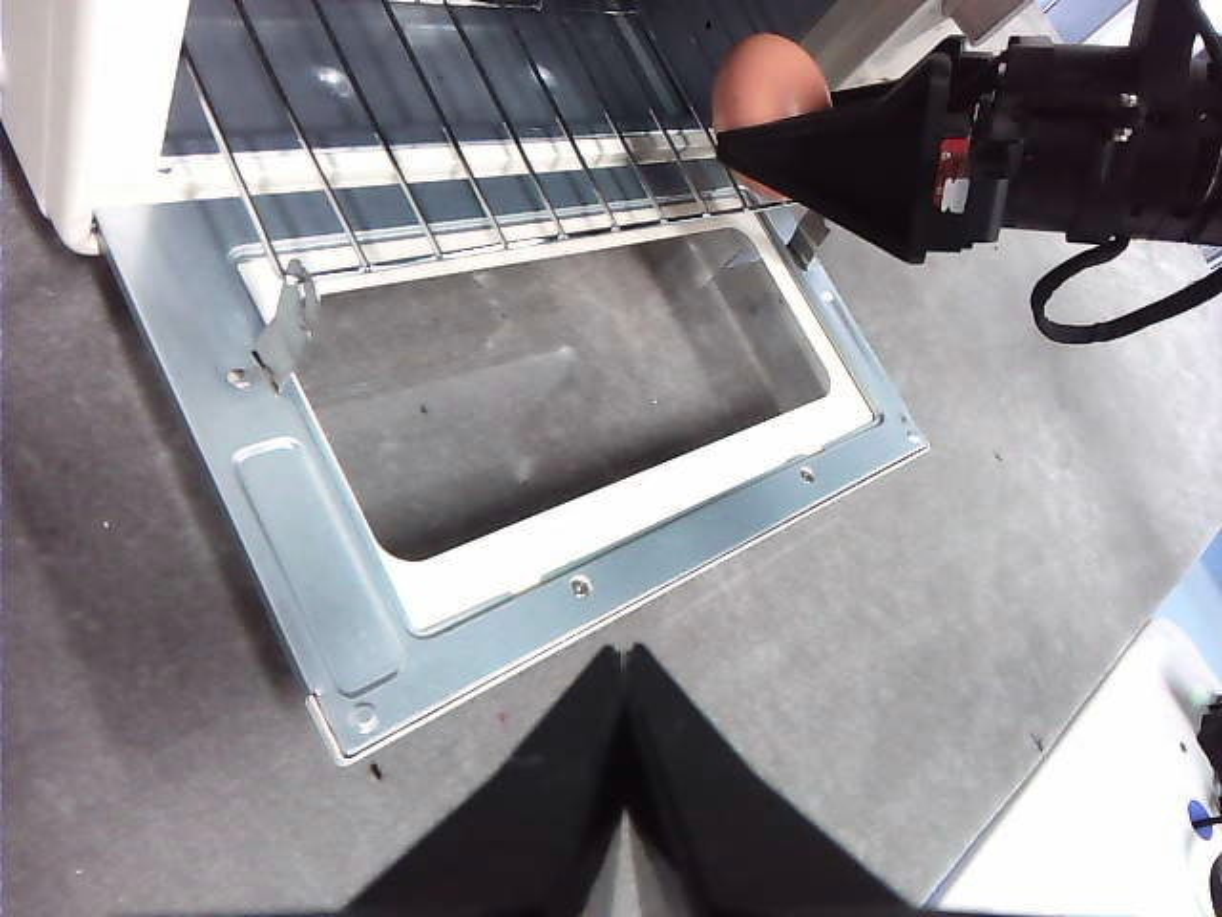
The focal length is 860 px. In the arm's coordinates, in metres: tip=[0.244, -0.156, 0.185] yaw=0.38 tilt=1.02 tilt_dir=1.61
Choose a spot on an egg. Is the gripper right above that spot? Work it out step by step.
Egg: pixel (766, 86)
Going straight down, the gripper lands at: (352, 849)
Gap right in the image ≈ 0.085 m
Gap up in the image ≈ 0.254 m
Image right, in the arm's axes = (cos(yaw), sin(yaw)) = (cos(0.38), sin(0.38)) = (0.929, 0.371)
Image up, in the arm's axes = (-sin(yaw), cos(yaw)) = (-0.371, 0.929)
Move = gap right × image right + gap up × image up = 0.085 × (0.929, 0.371) + 0.254 × (-0.371, 0.929) = (-0.015, 0.268) m
New position = tip + move = (0.244, -0.156) + (-0.015, 0.268) = (0.229, 0.112) m
Distance to move = √((-0.015)² + 0.268²) = 0.268 m
Lined up (within 0.02 m)? 0.268 ≥ 0.02, so no
